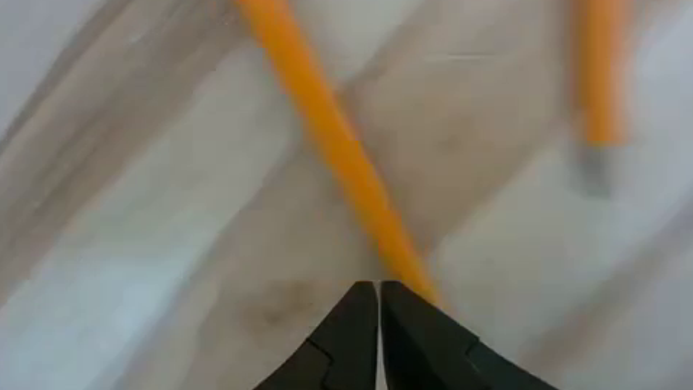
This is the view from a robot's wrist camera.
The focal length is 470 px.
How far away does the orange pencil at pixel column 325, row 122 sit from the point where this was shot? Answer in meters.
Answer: ~0.095 m
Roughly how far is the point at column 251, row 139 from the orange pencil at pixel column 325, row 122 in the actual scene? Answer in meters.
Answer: ~0.015 m
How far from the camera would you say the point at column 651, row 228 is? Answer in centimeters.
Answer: ~12.2 cm
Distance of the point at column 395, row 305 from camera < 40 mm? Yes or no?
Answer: no
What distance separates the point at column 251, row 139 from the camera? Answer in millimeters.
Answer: ~95 mm
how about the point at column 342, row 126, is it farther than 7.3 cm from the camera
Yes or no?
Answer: yes
